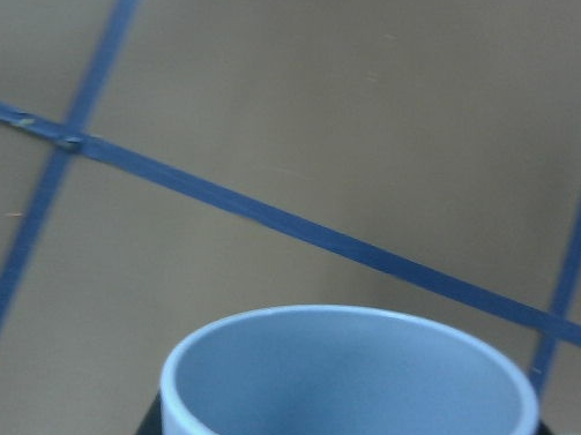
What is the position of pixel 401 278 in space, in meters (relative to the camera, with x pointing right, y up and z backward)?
(0.053, -0.029, -0.256)

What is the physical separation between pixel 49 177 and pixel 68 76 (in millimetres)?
48

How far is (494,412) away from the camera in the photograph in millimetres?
132

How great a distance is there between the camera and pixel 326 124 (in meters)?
0.26

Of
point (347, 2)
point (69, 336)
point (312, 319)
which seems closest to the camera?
point (312, 319)

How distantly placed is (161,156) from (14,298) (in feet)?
0.30

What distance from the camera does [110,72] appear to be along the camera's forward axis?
24.8 cm

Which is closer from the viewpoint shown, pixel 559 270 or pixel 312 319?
pixel 312 319

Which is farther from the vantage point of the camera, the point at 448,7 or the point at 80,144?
the point at 448,7

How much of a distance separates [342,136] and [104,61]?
117 millimetres

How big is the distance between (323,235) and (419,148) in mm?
64

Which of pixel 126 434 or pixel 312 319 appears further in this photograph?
pixel 126 434

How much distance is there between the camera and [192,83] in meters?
0.25

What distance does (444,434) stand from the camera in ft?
0.38

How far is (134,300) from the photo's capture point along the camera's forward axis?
0.798ft

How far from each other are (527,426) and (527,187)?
172 mm

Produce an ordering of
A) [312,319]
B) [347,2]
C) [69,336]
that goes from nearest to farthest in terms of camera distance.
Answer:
[312,319] → [69,336] → [347,2]

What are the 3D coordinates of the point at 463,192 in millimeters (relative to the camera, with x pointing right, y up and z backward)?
(84, 12, -261)

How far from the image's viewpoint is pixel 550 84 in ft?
0.88

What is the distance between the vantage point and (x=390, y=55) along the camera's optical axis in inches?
10.29

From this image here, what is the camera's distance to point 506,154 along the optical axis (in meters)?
0.26

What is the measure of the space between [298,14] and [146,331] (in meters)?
0.17

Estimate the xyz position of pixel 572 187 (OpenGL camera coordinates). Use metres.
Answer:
(0.140, 0.015, -0.267)
